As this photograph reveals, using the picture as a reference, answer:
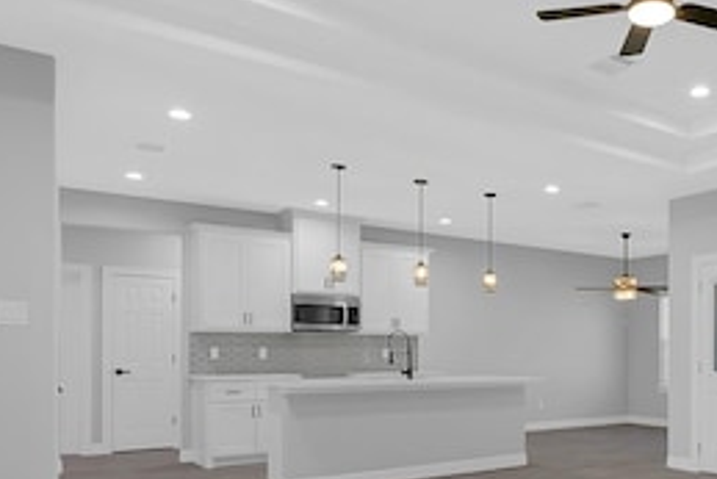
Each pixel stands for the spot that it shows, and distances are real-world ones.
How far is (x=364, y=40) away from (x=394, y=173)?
2575 millimetres

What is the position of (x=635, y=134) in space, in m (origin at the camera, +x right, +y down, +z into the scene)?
(2.16, -0.84, 5.59)

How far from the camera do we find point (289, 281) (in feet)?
29.2

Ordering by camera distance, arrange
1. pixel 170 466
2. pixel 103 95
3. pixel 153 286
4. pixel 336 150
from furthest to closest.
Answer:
pixel 153 286, pixel 170 466, pixel 336 150, pixel 103 95

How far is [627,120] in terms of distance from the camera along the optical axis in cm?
538

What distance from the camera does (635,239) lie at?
1012cm

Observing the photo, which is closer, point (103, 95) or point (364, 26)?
point (364, 26)

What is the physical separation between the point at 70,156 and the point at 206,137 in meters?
1.54

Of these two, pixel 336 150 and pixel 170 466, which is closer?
pixel 336 150

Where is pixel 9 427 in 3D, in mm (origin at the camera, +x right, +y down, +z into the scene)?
(-1704, 1006, 4323)

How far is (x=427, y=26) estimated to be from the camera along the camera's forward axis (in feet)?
14.5

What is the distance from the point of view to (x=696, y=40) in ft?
13.6

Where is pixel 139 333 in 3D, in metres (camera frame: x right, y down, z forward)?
(-2.41, 1.18, 9.63)

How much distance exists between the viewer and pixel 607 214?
8.25m

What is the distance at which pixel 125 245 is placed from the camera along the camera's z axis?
382 inches

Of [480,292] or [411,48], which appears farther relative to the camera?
[480,292]

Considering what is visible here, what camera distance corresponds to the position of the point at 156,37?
14.1 ft

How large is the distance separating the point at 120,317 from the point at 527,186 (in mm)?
5134

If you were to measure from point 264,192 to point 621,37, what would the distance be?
470 centimetres

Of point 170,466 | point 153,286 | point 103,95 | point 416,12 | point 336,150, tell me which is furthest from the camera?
point 153,286

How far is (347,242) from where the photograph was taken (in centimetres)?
923

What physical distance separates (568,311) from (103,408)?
6307 mm

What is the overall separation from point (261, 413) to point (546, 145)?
15.0 ft
